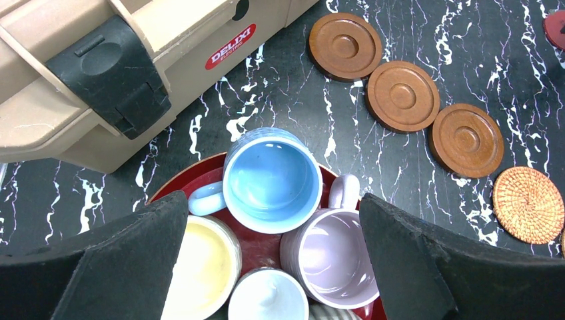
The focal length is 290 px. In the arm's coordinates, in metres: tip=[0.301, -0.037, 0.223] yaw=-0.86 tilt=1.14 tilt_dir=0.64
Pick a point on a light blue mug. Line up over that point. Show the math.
Light blue mug: pixel (269, 188)
Where the gripper would land: (256, 216)
Offset right in the image ≈ 0.018 m
Offset up in the image ≈ 0.035 m
Image right, in the arm's axes = (cos(yaw), sin(yaw)) = (cos(-0.86), sin(-0.86)) = (0.652, -0.758)
Image up, in the arm's axes = (-sin(yaw), cos(yaw)) = (0.758, 0.652)
Move = offset right × image right + offset up × image up = 0.018 × (0.652, -0.758) + 0.035 × (0.758, 0.652) = (0.038, 0.009) m
New position = tip + move = (0.301, -0.037) + (0.038, 0.009) = (0.339, -0.028) m
Length of the move = √(0.038² + 0.009²) = 0.039 m
Lined up before the move (within 0.02 m)? 0.039 ≥ 0.02, so no
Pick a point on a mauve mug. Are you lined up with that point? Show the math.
Mauve mug: pixel (324, 255)
Where the gripper would land: (256, 216)
Offset right in the image ≈ 0.084 m
Offset up in the image ≈ -0.039 m
Image right, in the arm's axes = (cos(yaw), sin(yaw)) = (cos(-0.86), sin(-0.86)) = (0.652, -0.758)
Image up, in the arm's axes = (-sin(yaw), cos(yaw)) = (0.758, 0.652)
Move = offset right × image right + offset up × image up = 0.084 × (0.652, -0.758) + (-0.039) × (0.758, 0.652) = (0.025, -0.089) m
New position = tip + move = (0.301, -0.037) + (0.025, -0.089) = (0.326, -0.126) m
Length of the move = √(0.025² + (-0.089)²) = 0.092 m
Lined up (within 0.02 m)? 0.092 ≥ 0.02, so no
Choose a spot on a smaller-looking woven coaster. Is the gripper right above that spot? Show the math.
Smaller-looking woven coaster: pixel (526, 196)
Where the gripper would land: (256, 216)
Offset right in the image ≈ 0.382 m
Offset up in the image ≈ 0.034 m
Image right, in the arm's axes = (cos(yaw), sin(yaw)) = (cos(-0.86), sin(-0.86)) = (0.652, -0.758)
Image up, in the arm's axes = (-sin(yaw), cos(yaw)) = (0.758, 0.652)
Move = offset right × image right + offset up × image up = 0.382 × (0.652, -0.758) + 0.034 × (0.758, 0.652) = (0.275, -0.267) m
New position = tip + move = (0.301, -0.037) + (0.275, -0.267) = (0.576, -0.304) m
Length of the move = √(0.275² + (-0.267)²) = 0.383 m
Lined up (within 0.02 m)? 0.383 ≥ 0.02, so no
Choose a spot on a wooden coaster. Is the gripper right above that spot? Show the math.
Wooden coaster: pixel (403, 95)
Where the gripper would land: (256, 216)
Offset right in the image ≈ 0.212 m
Offset up in the image ≈ 0.178 m
Image right, in the arm's axes = (cos(yaw), sin(yaw)) = (cos(-0.86), sin(-0.86)) = (0.652, -0.758)
Image up, in the arm's axes = (-sin(yaw), cos(yaw)) = (0.758, 0.652)
Move = offset right × image right + offset up × image up = 0.212 × (0.652, -0.758) + 0.178 × (0.758, 0.652) = (0.273, -0.045) m
New position = tip + move = (0.301, -0.037) + (0.273, -0.045) = (0.574, -0.082) m
Length of the move = √(0.273² + (-0.045)²) = 0.277 m
Lined up (within 0.02 m)? 0.277 ≥ 0.02, so no
